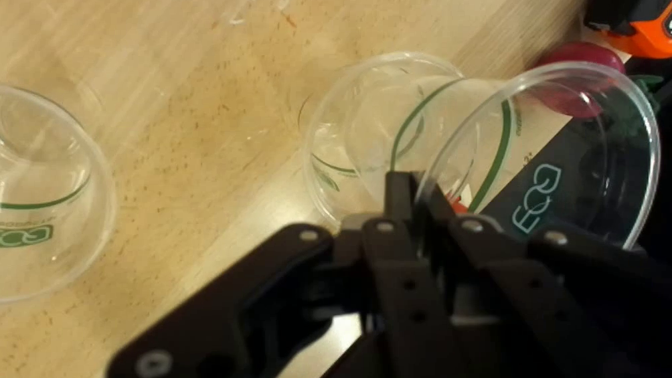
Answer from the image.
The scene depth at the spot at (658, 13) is 0.325 metres.
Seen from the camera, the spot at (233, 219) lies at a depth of 0.346 metres.
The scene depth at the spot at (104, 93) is 0.283 metres.
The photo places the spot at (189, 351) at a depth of 0.087 metres.
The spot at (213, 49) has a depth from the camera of 0.292 metres.
